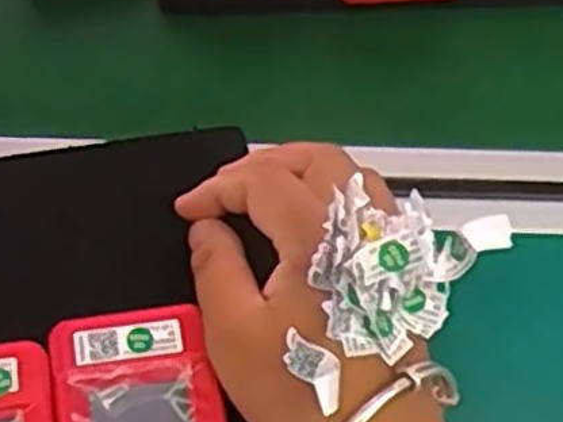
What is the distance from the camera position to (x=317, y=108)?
0.49 meters

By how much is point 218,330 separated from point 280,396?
0.04 meters

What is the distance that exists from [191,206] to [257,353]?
75mm

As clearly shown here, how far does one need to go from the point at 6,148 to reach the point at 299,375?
0.554 ft

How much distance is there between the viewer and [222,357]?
33.7 cm

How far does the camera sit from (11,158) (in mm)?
394

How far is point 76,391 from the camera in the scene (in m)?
0.34

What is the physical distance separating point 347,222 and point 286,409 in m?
0.07

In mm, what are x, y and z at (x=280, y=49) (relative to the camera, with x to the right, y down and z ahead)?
(-1, -80, 464)

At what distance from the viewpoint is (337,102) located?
48.7 cm

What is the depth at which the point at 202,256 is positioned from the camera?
0.36m

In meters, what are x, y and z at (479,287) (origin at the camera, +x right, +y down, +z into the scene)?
(0.079, 0.030, 0.397)

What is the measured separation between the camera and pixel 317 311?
0.32 m

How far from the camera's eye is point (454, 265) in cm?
32.6

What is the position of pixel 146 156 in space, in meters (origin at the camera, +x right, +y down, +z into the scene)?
(-0.058, -0.024, 0.401)

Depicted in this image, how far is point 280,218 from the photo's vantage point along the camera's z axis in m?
0.34
